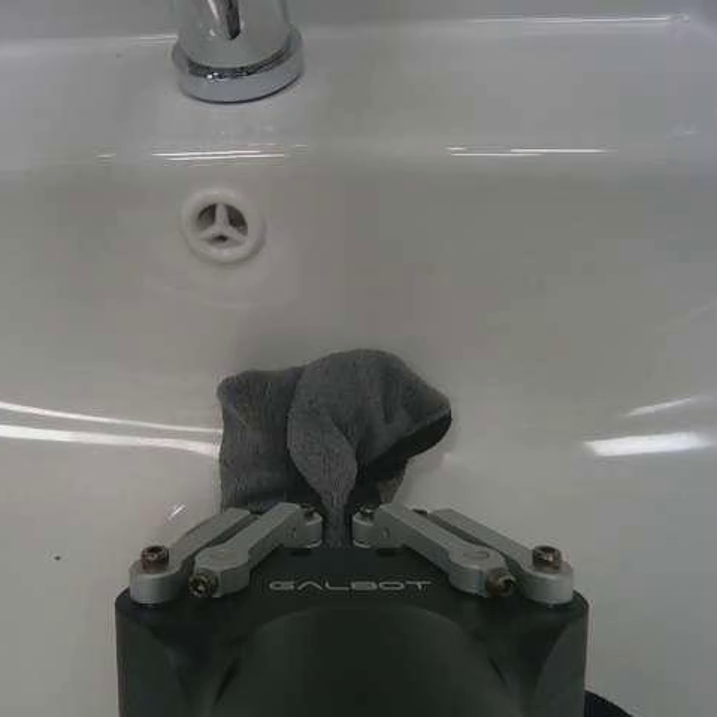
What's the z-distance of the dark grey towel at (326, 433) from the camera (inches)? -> I'd say 7.3 inches.
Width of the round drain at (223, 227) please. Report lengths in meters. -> 0.028 meters
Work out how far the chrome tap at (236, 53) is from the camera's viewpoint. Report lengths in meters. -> Around 0.202 meters.
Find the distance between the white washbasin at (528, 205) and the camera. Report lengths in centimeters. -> That's 19.0 centimeters.
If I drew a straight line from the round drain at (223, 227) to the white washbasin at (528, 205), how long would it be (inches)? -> 4.0 inches or so.
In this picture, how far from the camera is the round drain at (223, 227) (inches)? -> Maybe 8.0 inches.
